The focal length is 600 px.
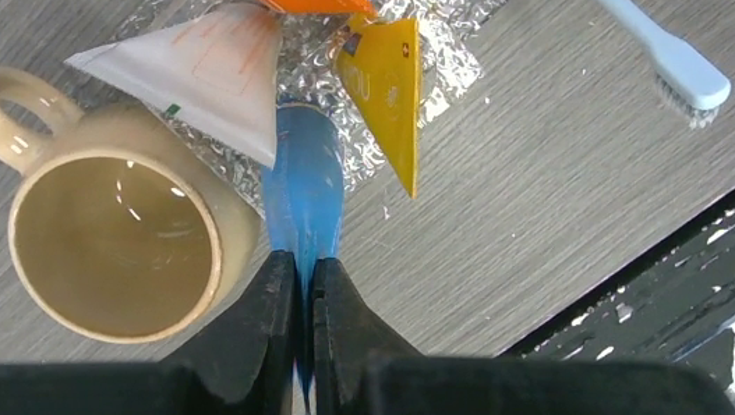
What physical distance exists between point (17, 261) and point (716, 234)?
35.3 centimetres

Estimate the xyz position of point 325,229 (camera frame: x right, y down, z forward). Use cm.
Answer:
(-1.0, 0.5, 14.2)

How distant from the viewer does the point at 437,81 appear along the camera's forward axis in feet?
0.73

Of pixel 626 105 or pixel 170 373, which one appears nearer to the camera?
pixel 170 373

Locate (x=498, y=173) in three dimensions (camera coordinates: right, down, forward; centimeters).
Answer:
(6.9, -1.8, 32.8)

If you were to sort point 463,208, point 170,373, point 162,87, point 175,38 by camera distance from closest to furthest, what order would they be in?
point 170,373 → point 162,87 → point 175,38 → point 463,208

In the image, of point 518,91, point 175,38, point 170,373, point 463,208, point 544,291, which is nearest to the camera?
point 170,373

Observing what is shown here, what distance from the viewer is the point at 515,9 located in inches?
11.71

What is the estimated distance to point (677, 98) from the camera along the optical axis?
17.0 centimetres

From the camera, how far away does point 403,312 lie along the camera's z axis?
1.163 feet

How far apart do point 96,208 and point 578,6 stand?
256 millimetres

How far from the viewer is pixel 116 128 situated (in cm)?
22.5

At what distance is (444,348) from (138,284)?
0.18 meters

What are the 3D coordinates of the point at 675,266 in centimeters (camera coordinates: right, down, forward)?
(17.2, 3.3, 35.6)

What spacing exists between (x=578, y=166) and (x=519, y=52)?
2.77 inches

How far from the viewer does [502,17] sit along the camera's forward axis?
299 millimetres

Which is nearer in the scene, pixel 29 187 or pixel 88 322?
pixel 29 187

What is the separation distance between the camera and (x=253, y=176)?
0.767 feet

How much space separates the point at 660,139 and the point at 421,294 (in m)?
0.15

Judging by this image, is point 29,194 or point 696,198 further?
point 696,198

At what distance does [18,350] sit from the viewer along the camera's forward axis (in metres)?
0.34

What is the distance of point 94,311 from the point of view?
24.8 cm

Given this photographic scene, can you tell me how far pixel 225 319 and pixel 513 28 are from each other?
249mm
